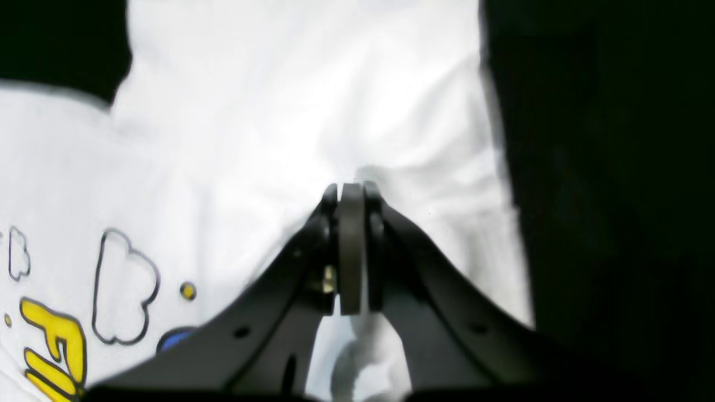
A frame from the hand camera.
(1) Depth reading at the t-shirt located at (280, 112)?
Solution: 15.2 cm.
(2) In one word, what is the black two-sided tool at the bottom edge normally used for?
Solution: Grasping
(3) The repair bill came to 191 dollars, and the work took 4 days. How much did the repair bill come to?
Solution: The repair bill came to 191 dollars.
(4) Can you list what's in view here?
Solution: White printed cloth, black gripper, dark surface
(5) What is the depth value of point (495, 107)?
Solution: 13.2 cm.
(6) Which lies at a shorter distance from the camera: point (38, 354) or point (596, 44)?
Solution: Point (596, 44).
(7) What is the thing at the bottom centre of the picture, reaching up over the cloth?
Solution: It is the dark gripper of the robot or hand-held tool.
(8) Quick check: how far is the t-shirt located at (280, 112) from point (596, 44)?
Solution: 14.0 cm.
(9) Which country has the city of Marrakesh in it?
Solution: Morocco
